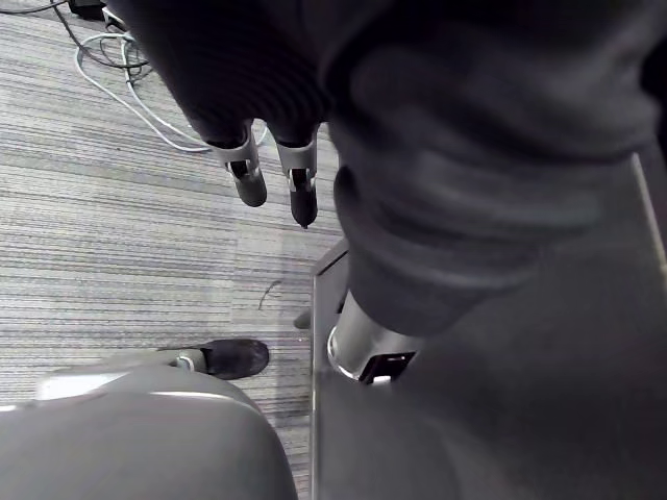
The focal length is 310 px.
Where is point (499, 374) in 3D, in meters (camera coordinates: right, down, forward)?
(0.062, 0.045, 0.123)

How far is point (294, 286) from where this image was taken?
61.6 cm

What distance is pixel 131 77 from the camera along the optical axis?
0.591 metres

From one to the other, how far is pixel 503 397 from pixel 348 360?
62 millimetres

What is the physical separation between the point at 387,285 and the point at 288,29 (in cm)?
5.8

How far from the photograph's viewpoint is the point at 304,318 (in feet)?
2.004

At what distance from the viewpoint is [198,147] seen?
606 mm

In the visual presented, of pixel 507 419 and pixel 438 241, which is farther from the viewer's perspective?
pixel 507 419

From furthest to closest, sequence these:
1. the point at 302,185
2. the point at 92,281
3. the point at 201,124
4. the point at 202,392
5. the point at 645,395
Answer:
the point at 92,281 → the point at 302,185 → the point at 202,392 → the point at 201,124 → the point at 645,395

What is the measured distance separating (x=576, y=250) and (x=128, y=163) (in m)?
0.666

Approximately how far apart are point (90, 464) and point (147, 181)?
582 millimetres

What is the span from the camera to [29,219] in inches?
19.46

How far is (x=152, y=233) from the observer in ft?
1.803

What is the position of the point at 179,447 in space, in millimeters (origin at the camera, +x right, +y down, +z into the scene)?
(-54, 63, 105)

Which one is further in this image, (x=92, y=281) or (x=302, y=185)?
(x=92, y=281)

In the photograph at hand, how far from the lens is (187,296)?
0.548m

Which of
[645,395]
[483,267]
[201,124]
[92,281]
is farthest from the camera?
[92,281]

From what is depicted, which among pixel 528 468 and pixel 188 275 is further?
pixel 188 275

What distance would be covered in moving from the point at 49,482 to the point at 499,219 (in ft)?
0.410

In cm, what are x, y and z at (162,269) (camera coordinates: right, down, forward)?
(-30.9, 1.6, 54.3)

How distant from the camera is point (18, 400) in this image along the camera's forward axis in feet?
1.473

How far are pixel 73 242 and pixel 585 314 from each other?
0.655 m

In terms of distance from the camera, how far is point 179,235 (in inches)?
22.16
